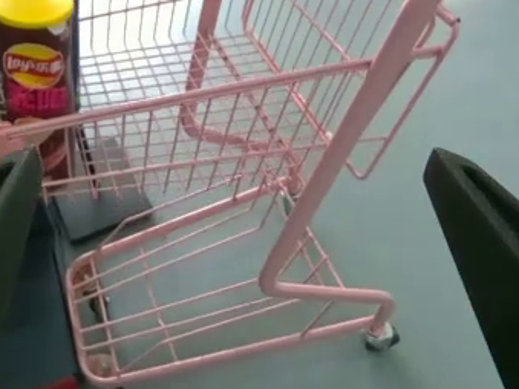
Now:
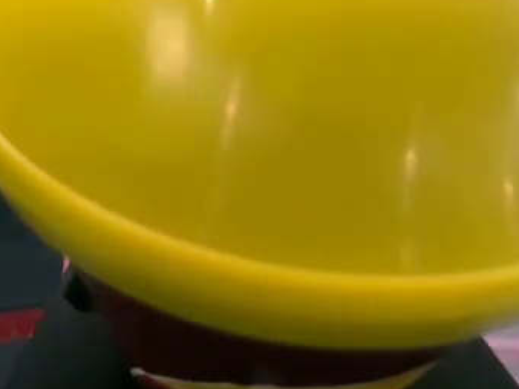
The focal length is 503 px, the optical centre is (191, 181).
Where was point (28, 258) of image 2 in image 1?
out of view
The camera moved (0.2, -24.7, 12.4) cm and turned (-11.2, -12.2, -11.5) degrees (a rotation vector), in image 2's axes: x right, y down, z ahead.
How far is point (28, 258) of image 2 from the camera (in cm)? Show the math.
Same point in image 1: out of view, so can't triangulate
Depth by eye: about 58.6 cm
